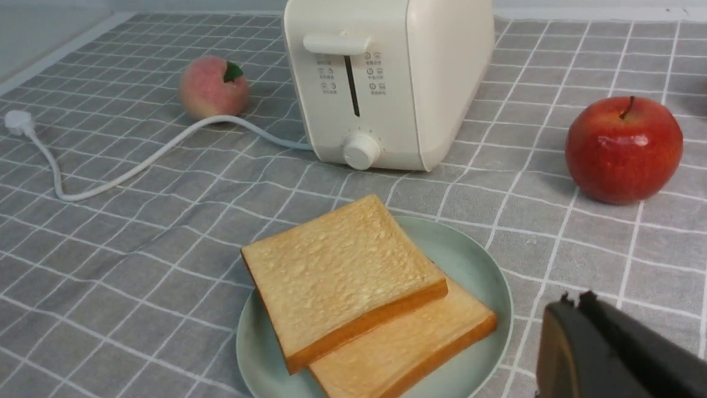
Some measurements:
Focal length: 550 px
Q1. Camera distance of the spot at (302,215)? Use centimeters. Answer in JSON.
A1. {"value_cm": 49.8}

Q2. Next: the spot at (440,389) or the spot at (107,3), which is closer to the camera? Answer in JSON.
A2. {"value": "spot at (440,389)"}

Q3. Given the spot at (143,108) and the spot at (277,237), return the one farther from the camera. Answer in JSON.
A3. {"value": "spot at (143,108)"}

Q4. the depth at the spot at (56,211)? Use centimeters. Answer in JSON.
A4. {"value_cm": 58.4}

